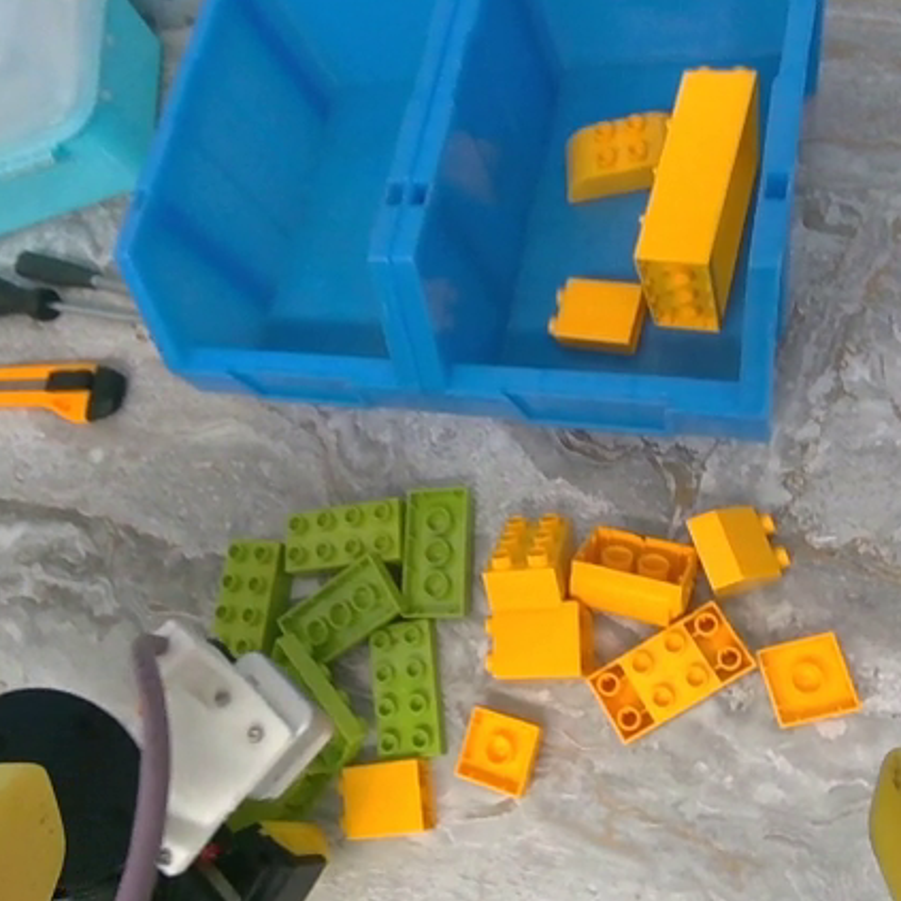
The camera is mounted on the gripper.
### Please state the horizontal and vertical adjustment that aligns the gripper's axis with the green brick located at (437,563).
left 0.9 cm; down 13.7 cm

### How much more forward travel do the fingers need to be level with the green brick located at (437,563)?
27.9 cm

